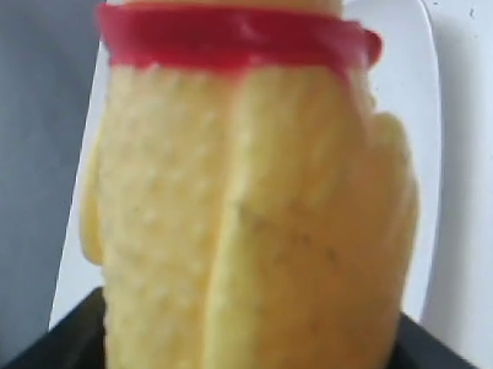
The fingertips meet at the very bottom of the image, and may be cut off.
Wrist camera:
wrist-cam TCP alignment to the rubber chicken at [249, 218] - right: 0cm, then up: 4cm
